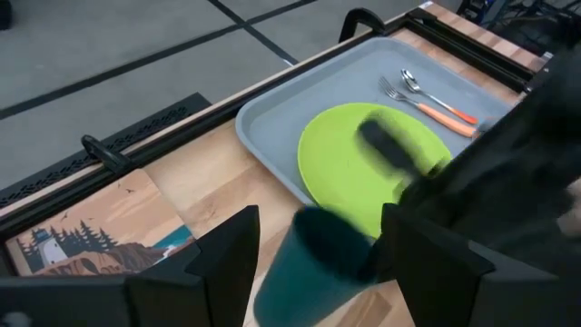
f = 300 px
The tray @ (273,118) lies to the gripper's left.
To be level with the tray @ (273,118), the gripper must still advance 41cm.
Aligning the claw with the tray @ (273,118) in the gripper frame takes 5cm left and 4cm down.
